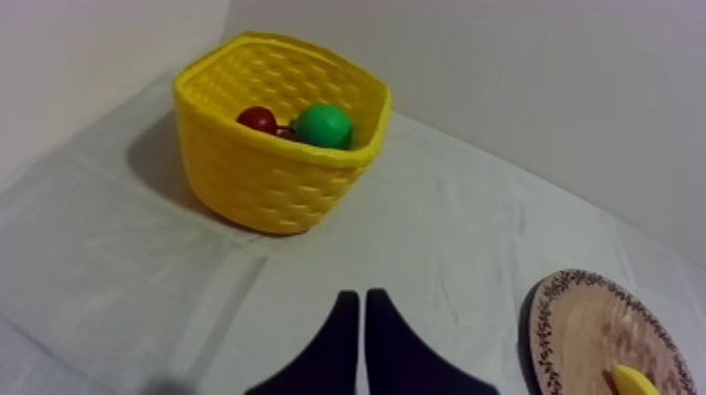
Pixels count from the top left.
- Does the green fruit at (324,125) fall at a range of less than 12 in from the camera?
- No.
- The surface at (122,145) or the surface at (181,369), which one's closer?
- The surface at (181,369).
- Which of the surface at (522,291) and the surface at (617,27) is the camera farther from?
- The surface at (617,27).
- Need depth of the surface at (175,30) from the camera.
- Around 19.6 in.
